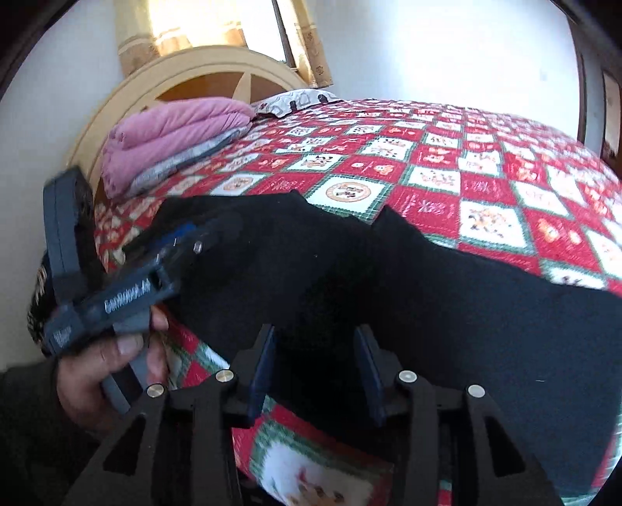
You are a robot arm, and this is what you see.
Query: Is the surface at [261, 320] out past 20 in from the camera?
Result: nope
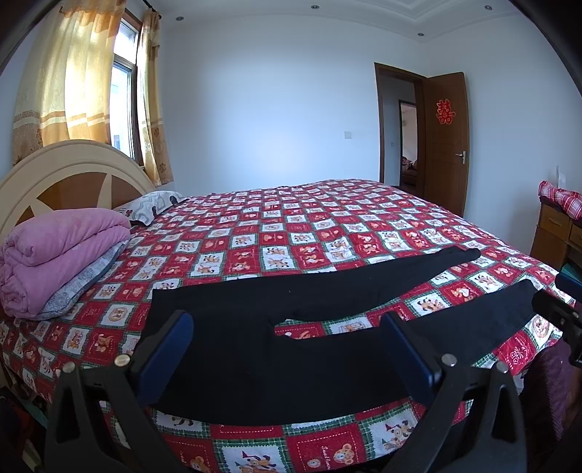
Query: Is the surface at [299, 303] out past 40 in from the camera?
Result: nope
